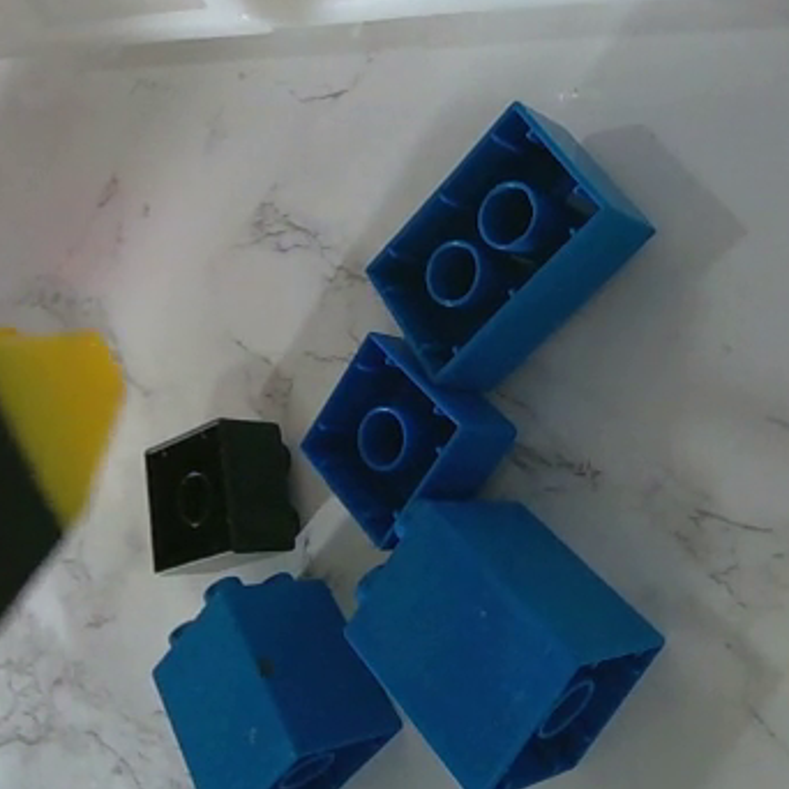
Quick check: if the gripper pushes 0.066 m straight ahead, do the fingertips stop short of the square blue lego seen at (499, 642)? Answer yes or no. No.
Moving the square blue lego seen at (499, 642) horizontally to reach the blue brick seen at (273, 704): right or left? Left.
